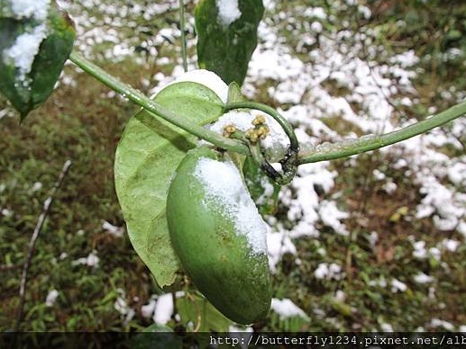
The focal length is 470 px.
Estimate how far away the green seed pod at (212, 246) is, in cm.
33.1
